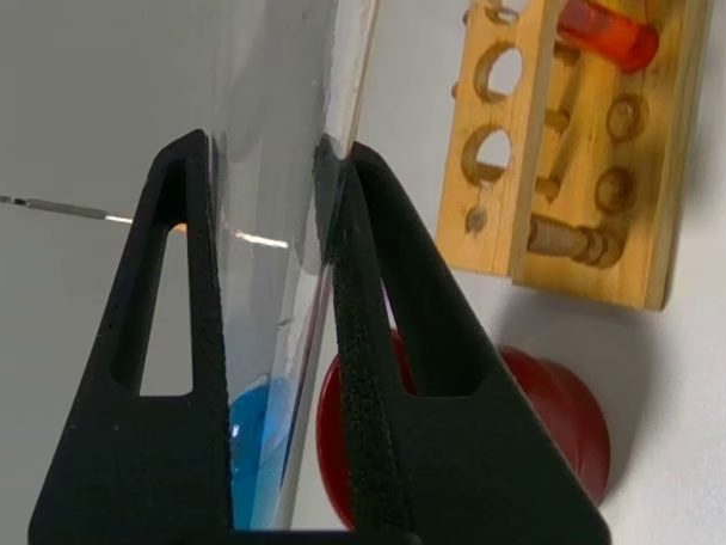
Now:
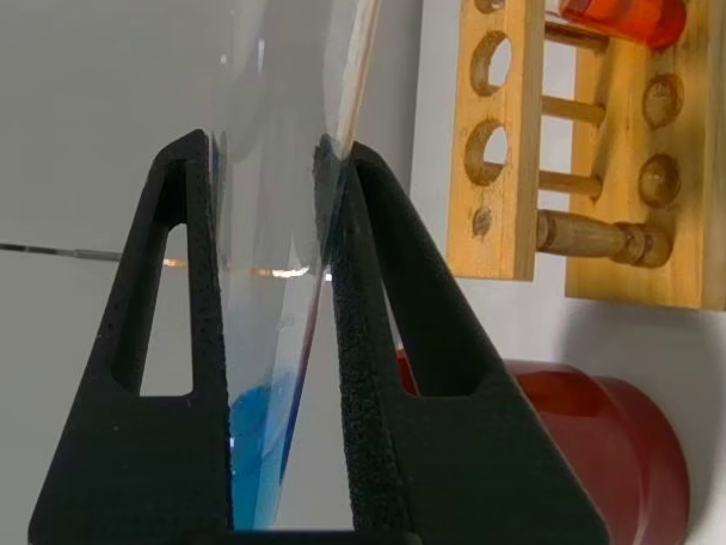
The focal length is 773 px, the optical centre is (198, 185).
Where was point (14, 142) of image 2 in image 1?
out of view
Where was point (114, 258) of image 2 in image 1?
[65, 211]
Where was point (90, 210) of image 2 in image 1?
[45, 161]
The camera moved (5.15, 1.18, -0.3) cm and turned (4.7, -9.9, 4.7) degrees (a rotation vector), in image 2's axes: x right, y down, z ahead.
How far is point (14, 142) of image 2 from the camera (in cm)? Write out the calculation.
Same point in image 1: out of view, so can't triangulate
Depth by eye: about 42.6 cm
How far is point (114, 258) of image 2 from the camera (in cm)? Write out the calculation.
Same point in image 1: (65, 211)
Lens distortion: small
Without the rotation = (65, 211) rotated by (-4.7, 9.9, -4.7) degrees = (205, 279)
Shift in x = 205 - 114 = 91 px
Pixels from centre = 205 - 198 = 7 px
Depth = (focal length * move right - pixels from centre * move ahead) / shift = (773 * 5.15 - 7 * (-0.3)) / 91 = (3980.95 - (-2.1)) / 91 = 3983.05 / 91 = 43.8 cm
